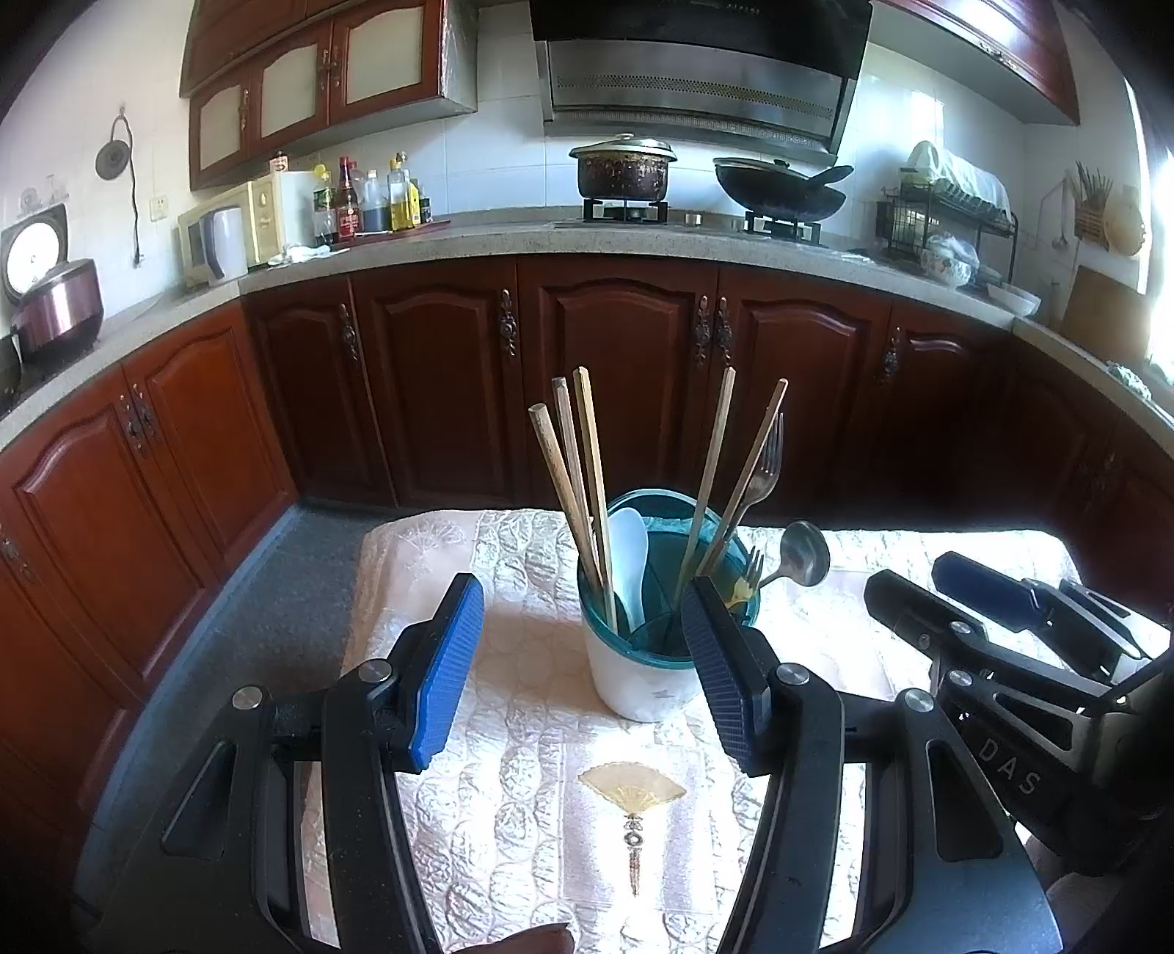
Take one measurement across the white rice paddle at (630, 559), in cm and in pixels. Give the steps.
Real size ~ 8.9 cm
Edges: (627, 506), (635, 628)
Apparent size = sqrt((635 - 627)**2 + (628 - 506)**2) = 122 px
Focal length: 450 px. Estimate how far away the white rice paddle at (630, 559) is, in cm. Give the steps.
Depth = focal length * real size / apparent size = 450 * 8.9 / 122 = 32.8 cm
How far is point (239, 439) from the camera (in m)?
0.989
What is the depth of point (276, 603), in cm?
100.5
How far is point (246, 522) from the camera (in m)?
1.046
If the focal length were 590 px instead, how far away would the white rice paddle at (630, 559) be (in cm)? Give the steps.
Depth = focal length * real size / apparent size = 590 * 8.9 / 122 = 43.0 cm
